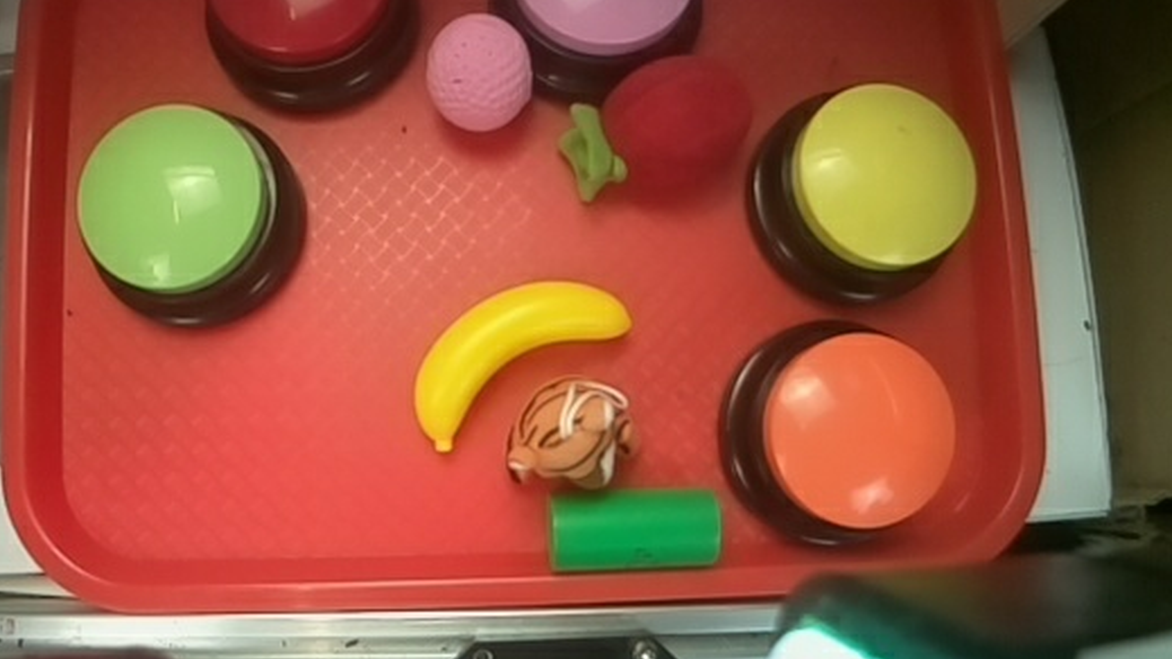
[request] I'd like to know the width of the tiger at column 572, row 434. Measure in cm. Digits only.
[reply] 4.1
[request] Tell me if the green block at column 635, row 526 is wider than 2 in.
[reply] No.
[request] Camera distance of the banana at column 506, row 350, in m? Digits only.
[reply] 0.277
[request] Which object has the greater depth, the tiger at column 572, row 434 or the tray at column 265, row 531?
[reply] tray
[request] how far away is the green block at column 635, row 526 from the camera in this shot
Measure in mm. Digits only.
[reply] 268
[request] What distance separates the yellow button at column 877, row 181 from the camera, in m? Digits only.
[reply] 0.262
